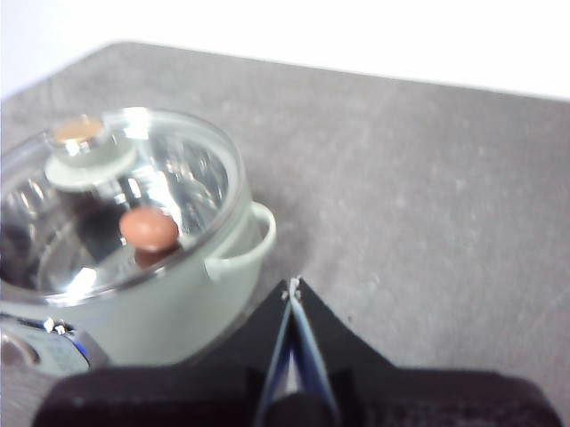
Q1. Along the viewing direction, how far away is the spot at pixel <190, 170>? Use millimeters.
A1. About 423 mm.

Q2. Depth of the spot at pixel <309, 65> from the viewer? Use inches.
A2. Approximately 31.5 in.

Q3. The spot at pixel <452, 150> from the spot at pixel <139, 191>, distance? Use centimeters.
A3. Looks like 42.0 cm.

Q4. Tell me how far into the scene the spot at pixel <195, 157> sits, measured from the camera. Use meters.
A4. Somewhere near 0.413 m.

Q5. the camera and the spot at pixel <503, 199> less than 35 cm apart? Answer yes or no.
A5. No

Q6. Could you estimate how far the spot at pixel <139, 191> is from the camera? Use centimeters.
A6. Estimated at 43.2 cm.

